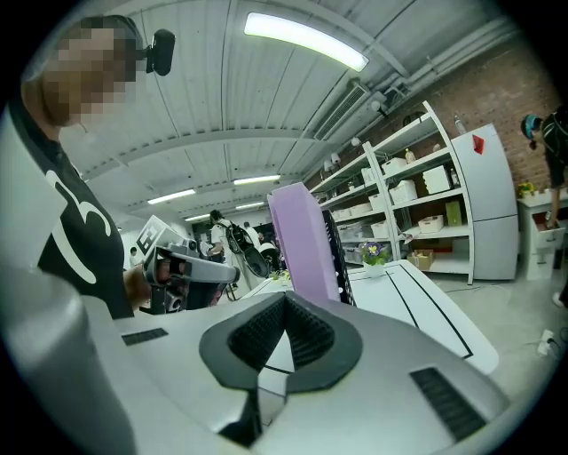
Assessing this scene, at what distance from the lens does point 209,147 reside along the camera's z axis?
2.18 meters

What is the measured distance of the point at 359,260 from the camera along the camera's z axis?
2.26 metres

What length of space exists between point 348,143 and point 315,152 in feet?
3.58

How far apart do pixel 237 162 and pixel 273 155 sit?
929 mm

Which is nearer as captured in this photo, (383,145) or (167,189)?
(383,145)

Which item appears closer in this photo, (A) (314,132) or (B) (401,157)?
(B) (401,157)

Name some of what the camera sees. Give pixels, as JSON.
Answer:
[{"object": "folder", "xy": [301, 240]}]

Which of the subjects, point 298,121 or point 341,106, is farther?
point 298,121

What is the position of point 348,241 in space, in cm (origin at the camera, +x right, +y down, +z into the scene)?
(122.9, 30.9, 243.4)

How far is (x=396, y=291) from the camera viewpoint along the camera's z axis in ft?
1.14

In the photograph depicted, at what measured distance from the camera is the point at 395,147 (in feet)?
5.06

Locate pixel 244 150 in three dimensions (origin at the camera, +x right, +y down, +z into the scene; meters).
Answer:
(-0.881, -1.639, 2.661)

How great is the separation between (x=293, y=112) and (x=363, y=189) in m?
1.79

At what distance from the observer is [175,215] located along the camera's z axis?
15.395ft

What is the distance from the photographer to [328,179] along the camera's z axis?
266.3 centimetres

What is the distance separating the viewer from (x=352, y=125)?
198.8 cm

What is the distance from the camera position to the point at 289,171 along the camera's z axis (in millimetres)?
4320

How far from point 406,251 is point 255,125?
3260 mm
